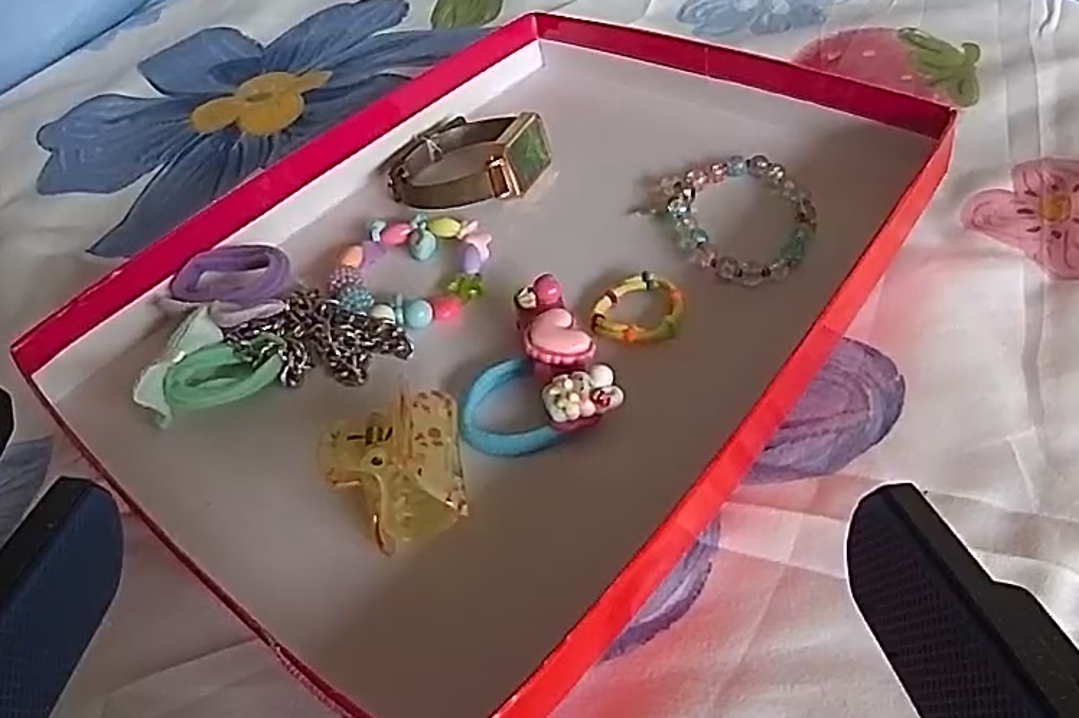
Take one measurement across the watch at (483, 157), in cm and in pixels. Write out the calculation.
True size ≈ 6.7 cm
Edges: (386, 171), (549, 149)
Apparent size = √((549 - 386)² + (171 - 149)²) = 164 px
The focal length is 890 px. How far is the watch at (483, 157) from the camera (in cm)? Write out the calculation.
Distance from the camera = focal length · true size / apparent size = 890 · 6.7 / 164 = 36.4 cm
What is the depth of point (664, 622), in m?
0.192
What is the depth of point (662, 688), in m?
0.175
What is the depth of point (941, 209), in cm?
31.8
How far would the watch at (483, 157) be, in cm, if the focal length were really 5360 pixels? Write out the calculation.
Distance from the camera = focal length · true size / apparent size = 5360 · 6.7 / 164 = 219.0 cm
